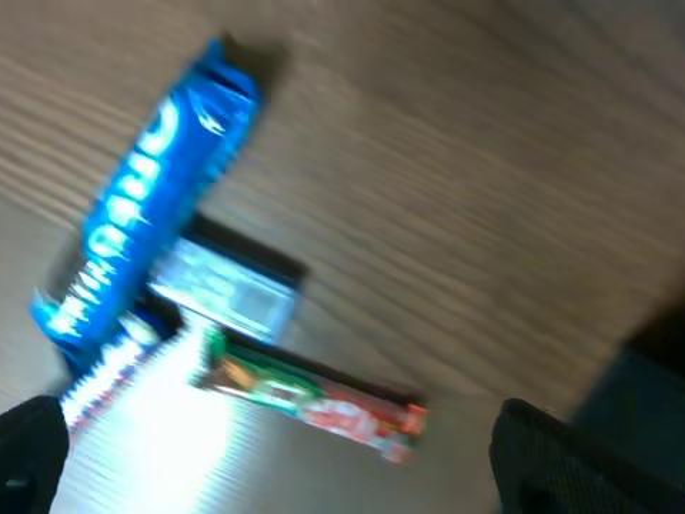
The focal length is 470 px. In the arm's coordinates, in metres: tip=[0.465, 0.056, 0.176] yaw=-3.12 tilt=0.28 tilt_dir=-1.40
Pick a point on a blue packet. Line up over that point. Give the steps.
Blue packet: pixel (143, 200)
Where the gripper would land: (286, 258)
Error right in the picture ~ -0.072 m
Error up in the picture ~ 0.037 m
Picture right, in the arm's axes = (cos(yaw), sin(yaw)) = (cos(-3.12), sin(-3.12)) = (-1.000, -0.022)
Picture up, in the arm's axes = (-sin(yaw), cos(yaw)) = (0.022, -1.000)
Move = error right * picture right + error up * picture up = -0.072 * (-1.000, -0.022) + 0.037 * (0.022, -1.000) = (0.073, -0.035) m
Target = tip + move = (0.465, 0.056) + (0.073, -0.035) = (0.538, 0.021) m
Length of the move = sqrt(0.073**2 + (-0.035)**2) = 0.081 m
Lined up before the move (within 0.02 m)? 0.081 >= 0.02, so no
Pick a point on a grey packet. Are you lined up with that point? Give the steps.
Grey packet: pixel (229, 286)
Where the gripper would land: (286, 258)
Error right in the picture ~ -0.031 m
Error up in the picture ~ -0.011 m
Picture right, in the arm's axes = (cos(yaw), sin(yaw)) = (cos(-3.12), sin(-3.12)) = (-1.000, -0.022)
Picture up, in the arm's axes = (-sin(yaw), cos(yaw)) = (0.022, -1.000)
Move = error right * picture right + error up * picture up = -0.031 * (-1.000, -0.022) + (-0.011) * (0.022, -1.000) = (0.031, 0.012) m
Target = tip + move = (0.465, 0.056) + (0.031, 0.012) = (0.496, 0.068) m
Length of the move = sqrt(0.031**2 + 0.012**2) = 0.033 m
Lined up (within 0.02 m)? 0.033 >= 0.02, so no
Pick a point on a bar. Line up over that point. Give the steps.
Bar: pixel (306, 393)
Where the gripper would land: (286, 258)
Error right in the picture ~ 0.013 m
Error up in the picture ~ -0.076 m
Picture right, in the arm's axes = (cos(yaw), sin(yaw)) = (cos(-3.12), sin(-3.12)) = (-1.000, -0.022)
Picture up, in the arm's axes = (-sin(yaw), cos(yaw)) = (0.022, -1.000)
Move = error right * picture right + error up * picture up = 0.013 * (-1.000, -0.022) + (-0.076) * (0.022, -1.000) = (-0.015, 0.076) m
Target = tip + move = (0.465, 0.056) + (-0.015, 0.076) = (0.450, 0.132) m
Length of the move = sqrt((-0.015)**2 + 0.076**2) = 0.077 m
Lined up before the move (within 0.02 m)? 0.077 >= 0.02, so no
